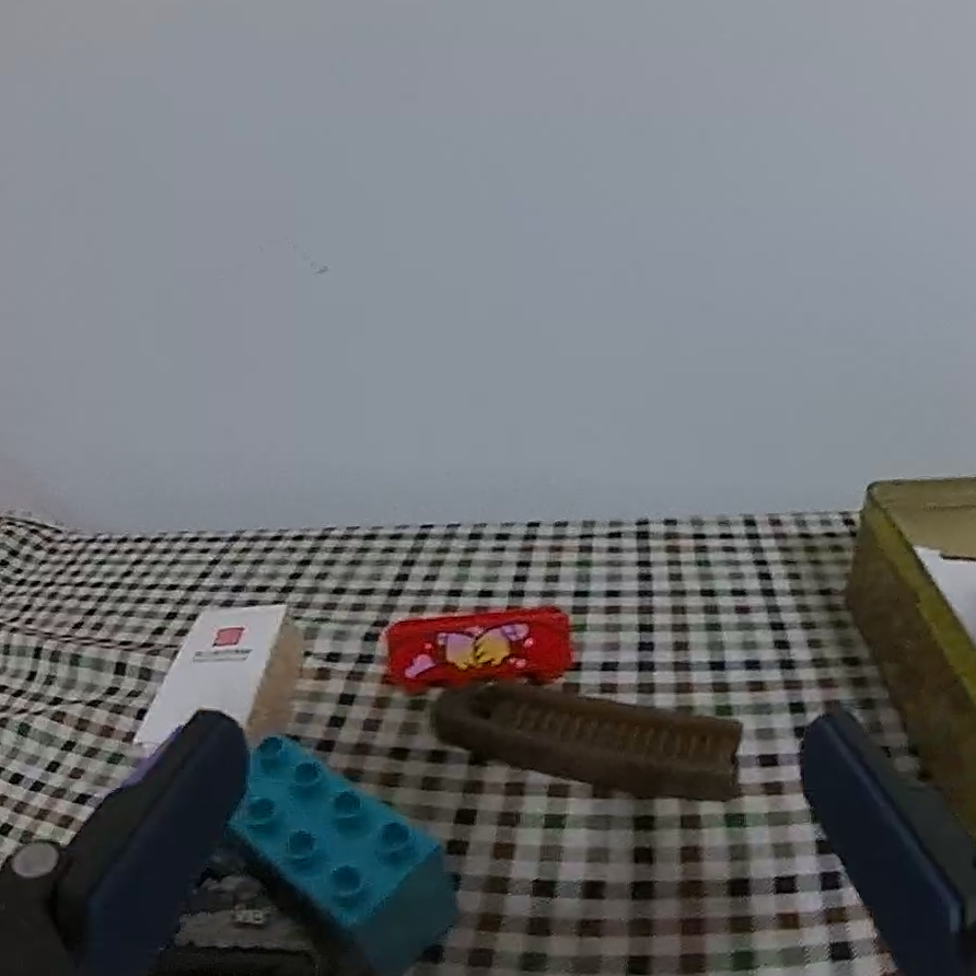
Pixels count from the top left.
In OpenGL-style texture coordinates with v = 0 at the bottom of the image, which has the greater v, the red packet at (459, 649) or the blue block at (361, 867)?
The red packet
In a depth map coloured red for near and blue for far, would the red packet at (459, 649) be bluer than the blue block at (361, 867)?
Yes
